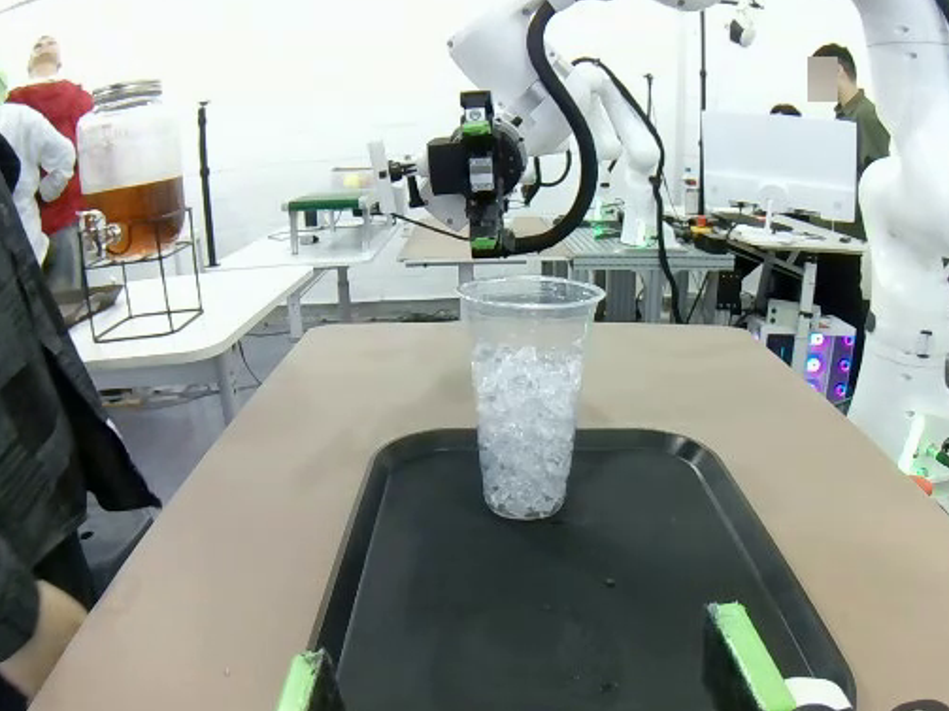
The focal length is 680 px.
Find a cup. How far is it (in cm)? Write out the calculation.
Location: (527, 425)
Endpoints: (532, 276), (532, 519)
Apparent size = 519 - 276 = 243 px
Real size: about 16.3 cm
Distance = focal length * real size / apparent size = 680 * 16.3 / 243 = 45.6 cm
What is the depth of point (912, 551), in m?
0.411
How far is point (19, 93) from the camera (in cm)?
207.8
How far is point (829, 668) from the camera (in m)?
0.306
